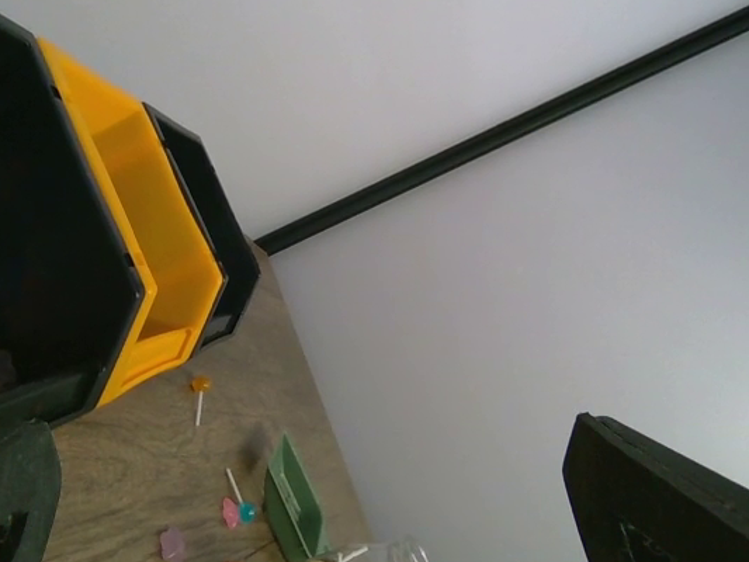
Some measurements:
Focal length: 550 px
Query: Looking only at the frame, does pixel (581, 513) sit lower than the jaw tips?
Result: yes
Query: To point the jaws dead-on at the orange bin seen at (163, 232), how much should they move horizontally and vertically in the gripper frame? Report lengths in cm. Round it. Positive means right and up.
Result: -10, -8
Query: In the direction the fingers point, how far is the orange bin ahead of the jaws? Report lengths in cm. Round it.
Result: 27
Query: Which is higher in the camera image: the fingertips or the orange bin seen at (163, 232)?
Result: the orange bin seen at (163, 232)
